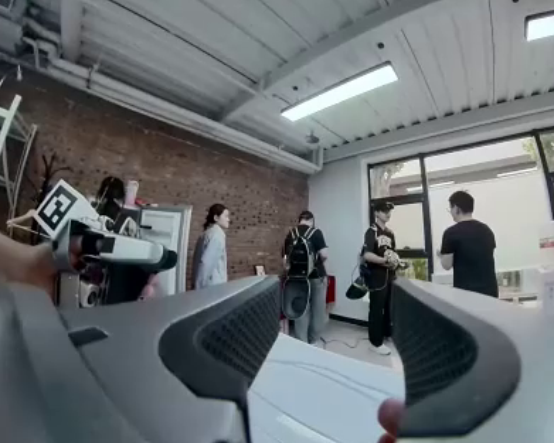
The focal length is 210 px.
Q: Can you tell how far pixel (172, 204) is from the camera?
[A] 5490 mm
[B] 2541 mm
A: [B] 2541 mm
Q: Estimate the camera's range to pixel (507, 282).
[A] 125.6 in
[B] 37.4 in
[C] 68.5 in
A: [C] 68.5 in
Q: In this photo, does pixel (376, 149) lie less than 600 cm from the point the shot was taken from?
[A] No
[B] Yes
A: [B] Yes
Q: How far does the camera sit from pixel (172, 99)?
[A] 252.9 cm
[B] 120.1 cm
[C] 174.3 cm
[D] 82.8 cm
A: [A] 252.9 cm
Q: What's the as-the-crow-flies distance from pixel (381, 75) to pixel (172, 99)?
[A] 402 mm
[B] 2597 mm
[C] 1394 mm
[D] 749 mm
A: [B] 2597 mm
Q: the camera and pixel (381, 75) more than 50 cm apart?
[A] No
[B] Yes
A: [B] Yes
